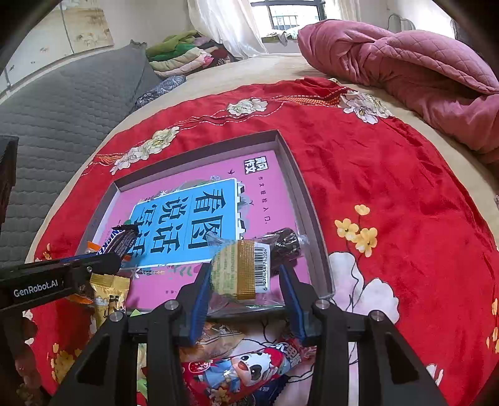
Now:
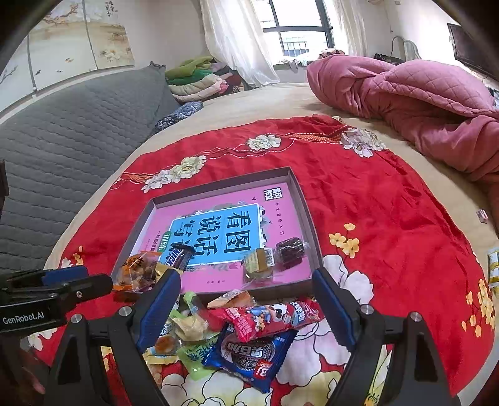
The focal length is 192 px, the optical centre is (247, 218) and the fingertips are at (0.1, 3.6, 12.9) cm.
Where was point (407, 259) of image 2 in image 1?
[437, 259]
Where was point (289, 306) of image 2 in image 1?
[275, 355]
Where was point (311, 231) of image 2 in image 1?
[309, 216]
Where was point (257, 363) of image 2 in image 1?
out of view
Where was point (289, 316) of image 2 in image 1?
[274, 368]
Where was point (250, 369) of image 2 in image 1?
out of view
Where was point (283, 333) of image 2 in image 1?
[265, 384]
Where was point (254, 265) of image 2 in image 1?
[227, 269]
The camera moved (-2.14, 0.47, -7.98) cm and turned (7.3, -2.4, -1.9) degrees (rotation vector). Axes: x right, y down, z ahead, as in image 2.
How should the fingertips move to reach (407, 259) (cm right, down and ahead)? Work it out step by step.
Match in image 1: (437, 259)
Lens distortion: too large to triangulate
Depth ≈ 17.2 cm
Right of the camera ≈ 19.8 cm
Down from the camera ≈ 5.1 cm
From the fingertips = (right, down, depth) - fingertips = (19.8, 5.1, 17.2) - (0.1, 3.6, 12.9) = (19.7, 1.5, 4.3) cm
Between the fingers? no
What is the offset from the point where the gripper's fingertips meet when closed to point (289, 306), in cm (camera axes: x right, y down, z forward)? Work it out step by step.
Match in image 1: (275, 355)
Lens distortion: too large to triangulate
Depth ≈ 15.0 cm
Right of the camera ≈ 3.6 cm
Down from the camera ≈ 7.6 cm
From the fingertips = (right, down, depth) - fingertips = (3.6, 7.6, 15.0) - (0.1, 3.6, 12.9) = (3.5, 4.0, 2.1) cm
Between the fingers? no
